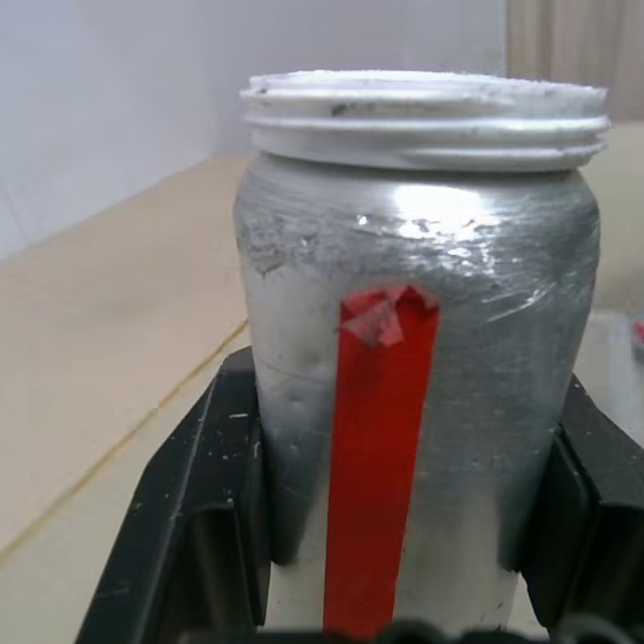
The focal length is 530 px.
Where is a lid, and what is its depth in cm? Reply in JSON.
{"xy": [381, 120], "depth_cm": 5.3}
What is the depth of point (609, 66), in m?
0.81
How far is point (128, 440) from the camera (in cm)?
26.7
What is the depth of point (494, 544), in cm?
6.7
